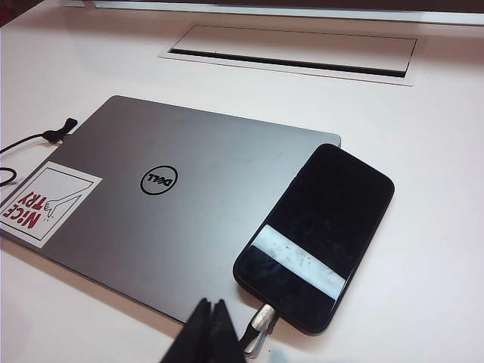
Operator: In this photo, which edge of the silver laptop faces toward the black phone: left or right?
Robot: right
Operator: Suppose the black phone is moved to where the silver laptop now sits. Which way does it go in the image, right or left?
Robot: left
